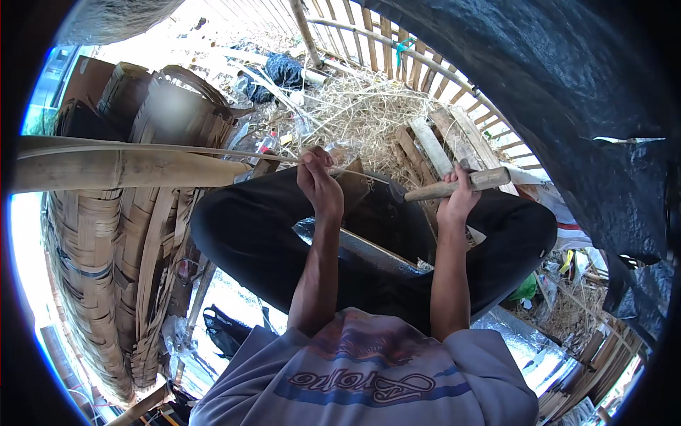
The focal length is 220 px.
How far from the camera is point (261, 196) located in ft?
1.245

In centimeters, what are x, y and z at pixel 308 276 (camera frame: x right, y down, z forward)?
(-6.6, 11.0, 34.1)

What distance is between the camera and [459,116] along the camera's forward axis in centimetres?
81.6

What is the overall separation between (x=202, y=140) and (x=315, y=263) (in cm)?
44.7

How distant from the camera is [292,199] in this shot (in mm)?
492

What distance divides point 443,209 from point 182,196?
0.659 m

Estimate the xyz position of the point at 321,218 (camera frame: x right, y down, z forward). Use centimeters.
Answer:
(-4.3, 1.4, 34.1)

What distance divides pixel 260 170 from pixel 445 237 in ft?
1.732

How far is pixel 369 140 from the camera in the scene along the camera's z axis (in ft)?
3.364

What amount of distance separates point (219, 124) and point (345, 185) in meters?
0.448

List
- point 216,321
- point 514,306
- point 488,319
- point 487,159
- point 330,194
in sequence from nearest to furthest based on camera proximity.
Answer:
1. point 330,194
2. point 488,319
3. point 216,321
4. point 487,159
5. point 514,306

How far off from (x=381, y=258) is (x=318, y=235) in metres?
0.283

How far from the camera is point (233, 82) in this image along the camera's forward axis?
3.862 ft

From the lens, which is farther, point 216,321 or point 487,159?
point 487,159

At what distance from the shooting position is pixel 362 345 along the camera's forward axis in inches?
10.24

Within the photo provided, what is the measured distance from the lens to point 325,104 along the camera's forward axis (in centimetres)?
114.8

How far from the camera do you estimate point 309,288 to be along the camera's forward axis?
33.3 centimetres

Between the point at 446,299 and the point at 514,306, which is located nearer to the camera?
the point at 446,299

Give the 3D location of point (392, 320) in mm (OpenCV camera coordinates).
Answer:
(74, 190, 333)

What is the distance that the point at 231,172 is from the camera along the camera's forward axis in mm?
546

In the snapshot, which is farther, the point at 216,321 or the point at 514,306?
the point at 514,306

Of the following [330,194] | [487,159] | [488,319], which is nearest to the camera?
[330,194]

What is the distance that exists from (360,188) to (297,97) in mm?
841
